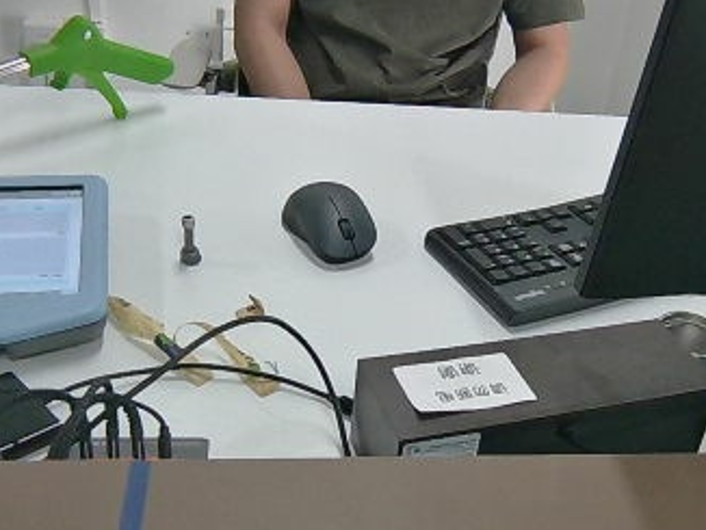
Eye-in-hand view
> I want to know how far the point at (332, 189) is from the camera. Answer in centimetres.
88.9 cm
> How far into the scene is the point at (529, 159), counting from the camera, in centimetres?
106.0 cm
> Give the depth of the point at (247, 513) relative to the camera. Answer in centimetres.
47.1 cm
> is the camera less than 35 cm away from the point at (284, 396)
no
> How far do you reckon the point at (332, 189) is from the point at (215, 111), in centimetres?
25.9 cm
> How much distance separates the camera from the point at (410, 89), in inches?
56.6 in
